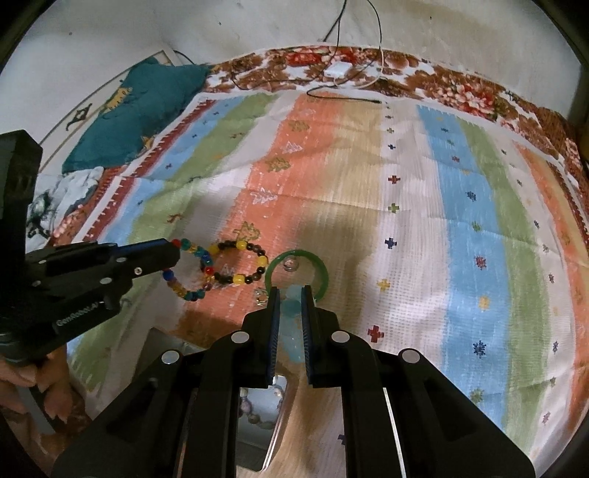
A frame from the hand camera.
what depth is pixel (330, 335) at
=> Maybe 8.0 centimetres.
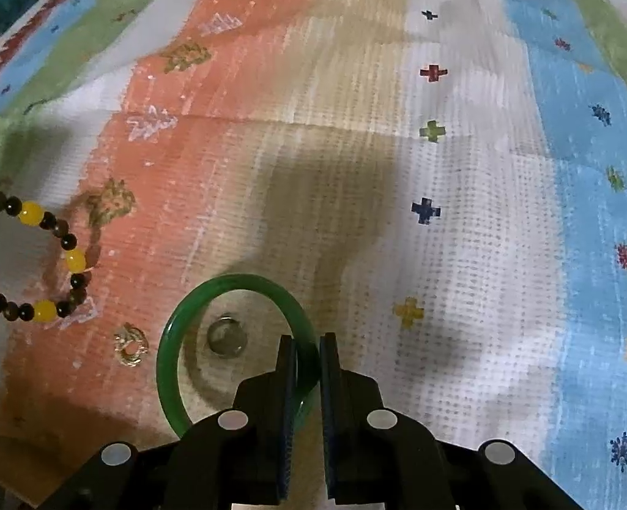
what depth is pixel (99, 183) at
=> Maybe 22.2 centimetres.
